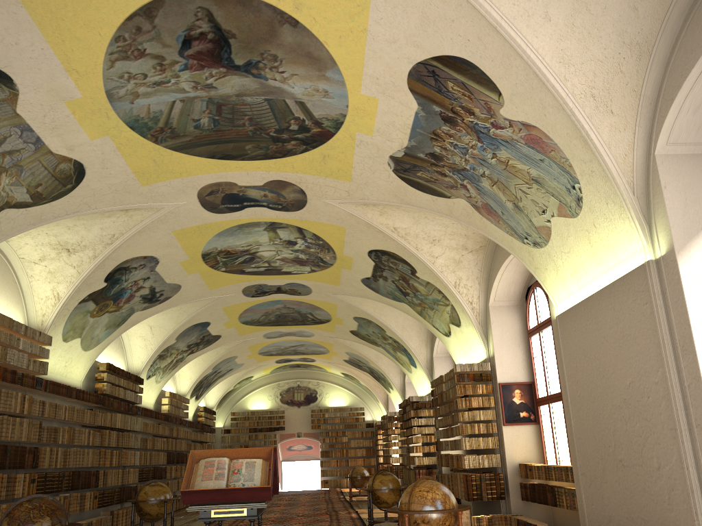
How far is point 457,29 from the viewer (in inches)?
296

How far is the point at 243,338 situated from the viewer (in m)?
27.9

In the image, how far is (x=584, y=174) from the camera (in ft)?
26.9

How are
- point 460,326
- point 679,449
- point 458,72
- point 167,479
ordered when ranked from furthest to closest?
1. point 167,479
2. point 460,326
3. point 458,72
4. point 679,449

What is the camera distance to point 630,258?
26.6 feet

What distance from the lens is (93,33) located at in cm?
811

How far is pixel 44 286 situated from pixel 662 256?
1310cm

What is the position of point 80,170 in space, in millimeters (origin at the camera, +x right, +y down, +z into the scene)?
(-4876, -1882, 10959)

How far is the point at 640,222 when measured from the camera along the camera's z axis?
773cm

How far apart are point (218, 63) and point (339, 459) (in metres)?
32.2

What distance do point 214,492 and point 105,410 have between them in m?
12.9

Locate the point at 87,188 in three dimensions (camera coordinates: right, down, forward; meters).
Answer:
(-5.01, -1.65, 11.56)

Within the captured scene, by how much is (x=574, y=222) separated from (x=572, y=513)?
22.7 feet

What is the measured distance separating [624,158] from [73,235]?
11372mm

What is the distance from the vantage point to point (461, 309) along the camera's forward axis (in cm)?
1548

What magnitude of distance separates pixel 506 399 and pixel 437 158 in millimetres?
6776

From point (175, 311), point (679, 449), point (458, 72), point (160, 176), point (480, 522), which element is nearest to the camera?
point (679, 449)

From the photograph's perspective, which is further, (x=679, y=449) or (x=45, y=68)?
(x=45, y=68)

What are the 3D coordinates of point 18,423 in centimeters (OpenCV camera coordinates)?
(-694, 311, 1270)

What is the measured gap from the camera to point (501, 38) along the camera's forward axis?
7314 mm

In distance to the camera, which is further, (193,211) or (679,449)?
(193,211)

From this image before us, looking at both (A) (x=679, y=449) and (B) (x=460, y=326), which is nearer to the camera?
(A) (x=679, y=449)

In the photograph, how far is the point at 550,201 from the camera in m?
9.24
